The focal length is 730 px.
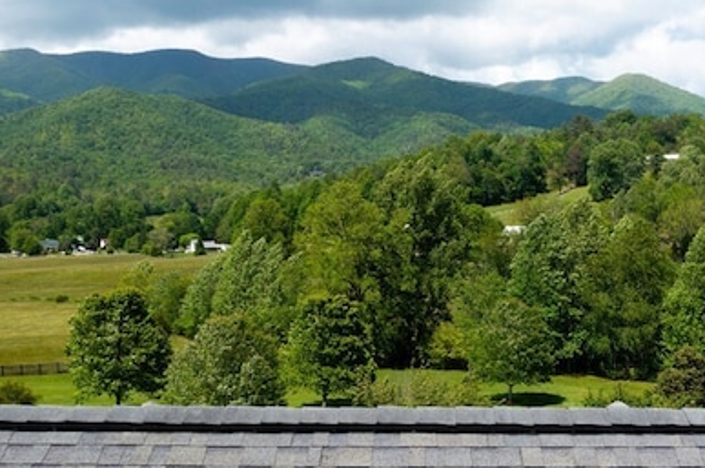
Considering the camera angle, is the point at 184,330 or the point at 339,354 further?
the point at 184,330

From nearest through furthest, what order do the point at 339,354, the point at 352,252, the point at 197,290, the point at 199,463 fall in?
1. the point at 199,463
2. the point at 339,354
3. the point at 352,252
4. the point at 197,290

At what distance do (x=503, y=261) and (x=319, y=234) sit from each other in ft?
51.7

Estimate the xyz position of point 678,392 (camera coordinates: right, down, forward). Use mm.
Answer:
(15914, 7739, 33938)

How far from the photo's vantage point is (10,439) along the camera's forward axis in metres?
8.06

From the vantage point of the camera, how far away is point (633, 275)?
48987mm

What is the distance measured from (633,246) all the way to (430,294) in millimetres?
14547

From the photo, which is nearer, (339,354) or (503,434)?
(503,434)

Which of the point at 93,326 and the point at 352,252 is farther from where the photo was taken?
the point at 352,252

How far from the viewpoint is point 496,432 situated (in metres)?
7.69

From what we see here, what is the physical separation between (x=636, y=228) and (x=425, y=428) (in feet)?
155

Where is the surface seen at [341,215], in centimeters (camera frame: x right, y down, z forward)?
(-67, -120, 5085)

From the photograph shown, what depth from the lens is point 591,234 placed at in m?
54.8

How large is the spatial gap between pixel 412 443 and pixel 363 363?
32.9 m

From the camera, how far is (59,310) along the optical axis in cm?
8246

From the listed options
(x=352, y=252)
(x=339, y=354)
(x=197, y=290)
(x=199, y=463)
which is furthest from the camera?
(x=197, y=290)

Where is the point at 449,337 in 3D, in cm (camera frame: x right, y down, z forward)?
(635, 683, 4740)

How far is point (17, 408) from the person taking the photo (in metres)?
8.33

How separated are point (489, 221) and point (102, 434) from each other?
56508 millimetres

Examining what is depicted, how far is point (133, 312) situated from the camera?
40.7m

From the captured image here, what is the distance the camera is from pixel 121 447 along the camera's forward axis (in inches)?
309

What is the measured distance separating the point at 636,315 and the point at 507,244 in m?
15.6

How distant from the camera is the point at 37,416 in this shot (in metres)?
8.21
